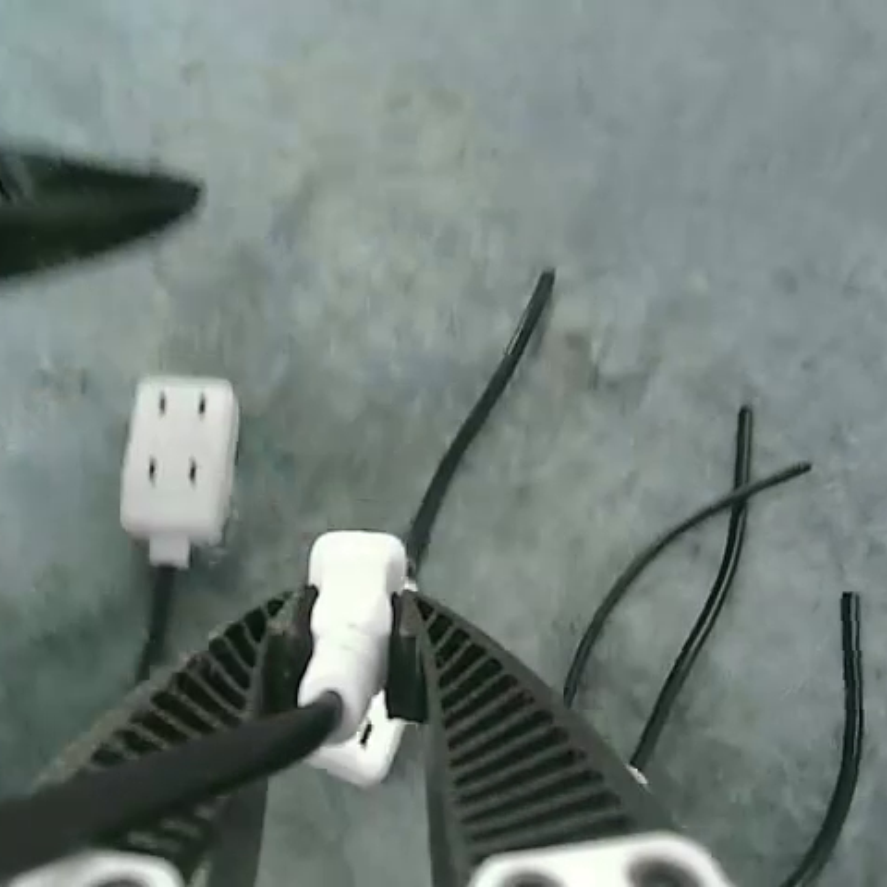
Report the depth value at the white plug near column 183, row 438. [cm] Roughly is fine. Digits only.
25
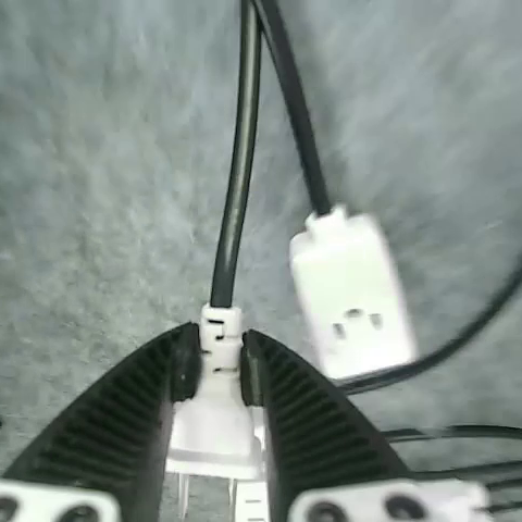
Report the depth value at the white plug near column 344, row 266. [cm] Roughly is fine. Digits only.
14
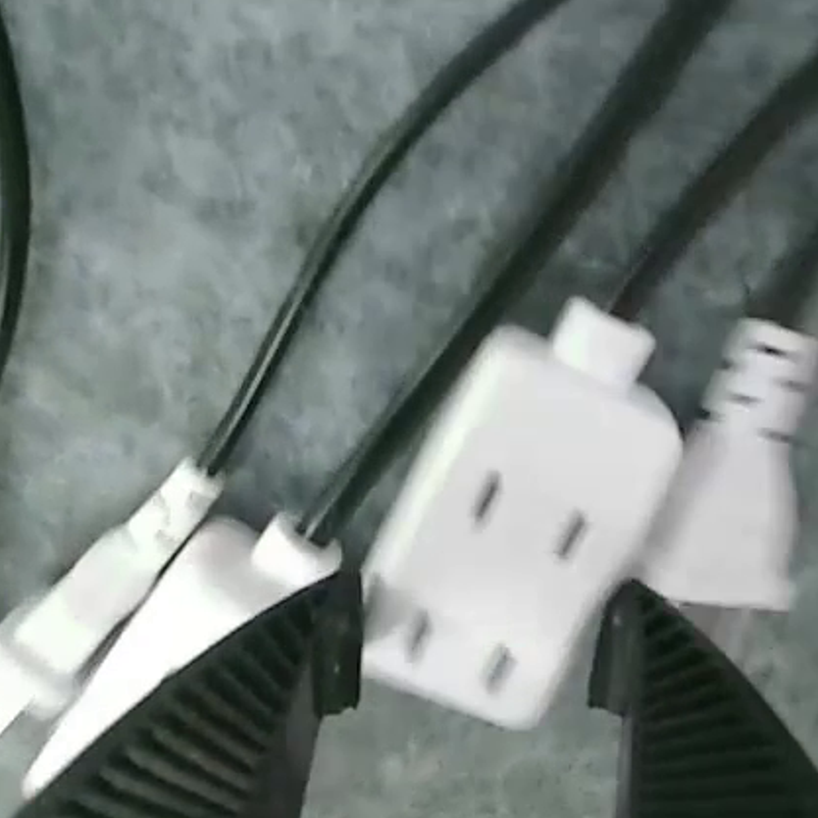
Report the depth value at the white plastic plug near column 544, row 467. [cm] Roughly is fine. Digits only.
11
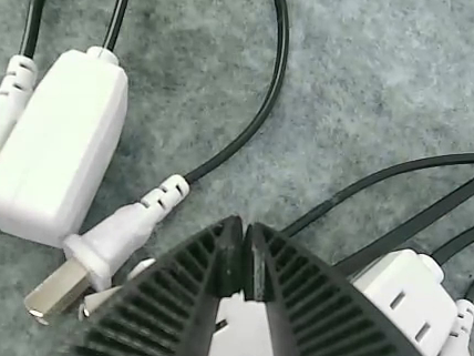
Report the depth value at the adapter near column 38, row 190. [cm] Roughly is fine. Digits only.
12
